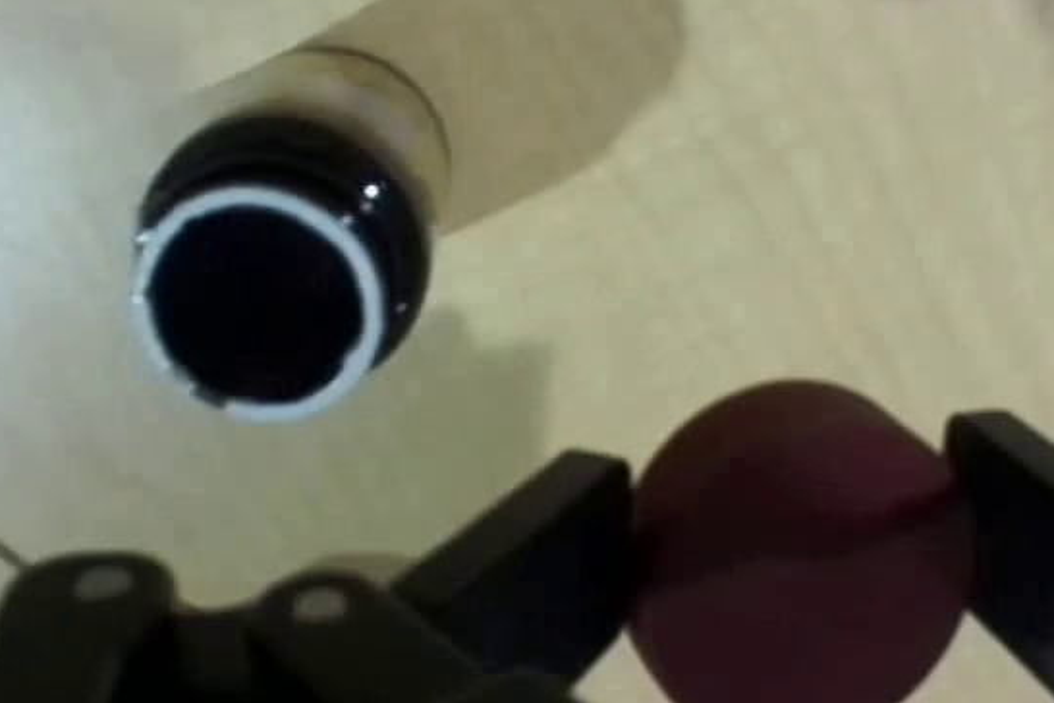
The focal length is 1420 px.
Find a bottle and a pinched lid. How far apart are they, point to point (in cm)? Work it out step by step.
Bottle: pixel (336, 167), depth ≈ 21.3 cm
Pinched lid: pixel (798, 620), depth ≈ 15.9 cm
Gap in the image plane ≈ 8.3 cm
Depth gap = 21.3 − 15.9 = 5.4 cm
Total distance = √(gap in the image plane² + depth gap²) = √(8.3² + 5.4²) = 9.9 cm
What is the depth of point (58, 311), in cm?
30.0
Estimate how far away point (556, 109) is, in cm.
28.1
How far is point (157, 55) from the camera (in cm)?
27.9
